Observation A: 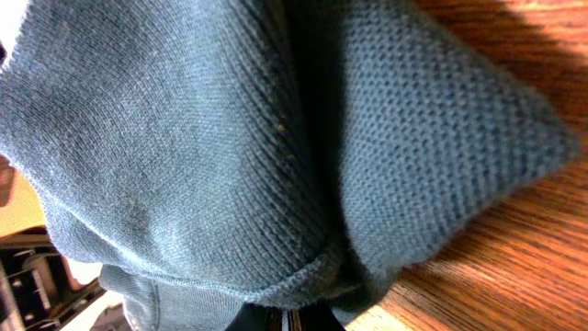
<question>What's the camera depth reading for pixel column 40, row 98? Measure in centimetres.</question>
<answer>9.4 cm</answer>
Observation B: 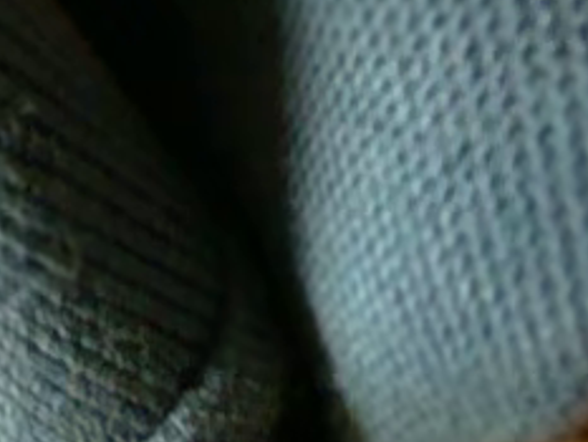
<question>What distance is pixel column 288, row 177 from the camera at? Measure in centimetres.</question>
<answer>7.6 cm</answer>
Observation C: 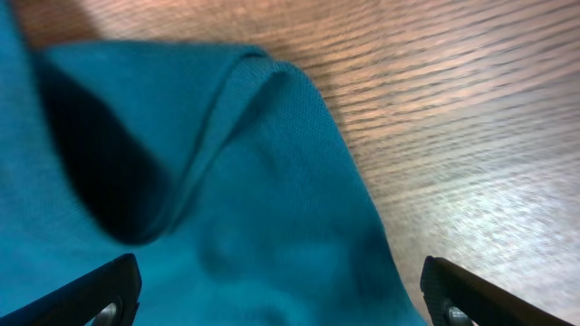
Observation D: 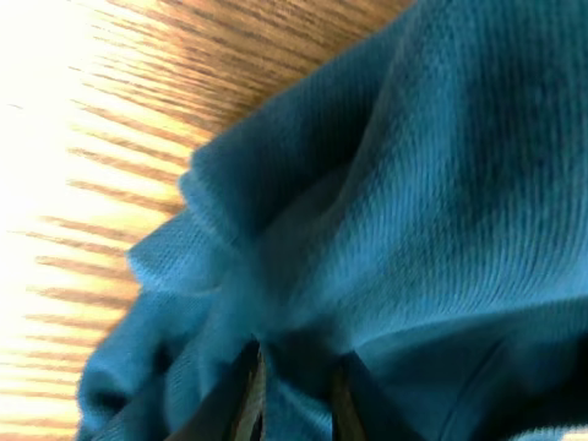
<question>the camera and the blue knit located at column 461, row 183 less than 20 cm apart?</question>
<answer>yes</answer>
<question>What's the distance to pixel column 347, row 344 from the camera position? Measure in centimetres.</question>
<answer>8.5 cm</answer>
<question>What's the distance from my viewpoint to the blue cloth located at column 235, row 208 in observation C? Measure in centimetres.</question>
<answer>12.3 cm</answer>
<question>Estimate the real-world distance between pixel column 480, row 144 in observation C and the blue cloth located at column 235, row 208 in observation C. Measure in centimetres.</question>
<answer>10.2 cm</answer>
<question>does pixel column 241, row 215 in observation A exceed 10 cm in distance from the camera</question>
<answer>no</answer>
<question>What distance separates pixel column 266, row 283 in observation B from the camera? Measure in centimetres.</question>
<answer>8.2 cm</answer>
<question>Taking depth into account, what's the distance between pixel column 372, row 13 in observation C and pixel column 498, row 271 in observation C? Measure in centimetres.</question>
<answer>12.1 cm</answer>
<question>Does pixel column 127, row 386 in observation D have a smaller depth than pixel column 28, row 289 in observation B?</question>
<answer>no</answer>
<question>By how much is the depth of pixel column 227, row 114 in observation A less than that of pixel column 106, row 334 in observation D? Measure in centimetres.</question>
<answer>3.8 cm</answer>
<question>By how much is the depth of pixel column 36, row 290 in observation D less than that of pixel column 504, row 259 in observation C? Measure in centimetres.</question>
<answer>3.0 cm</answer>
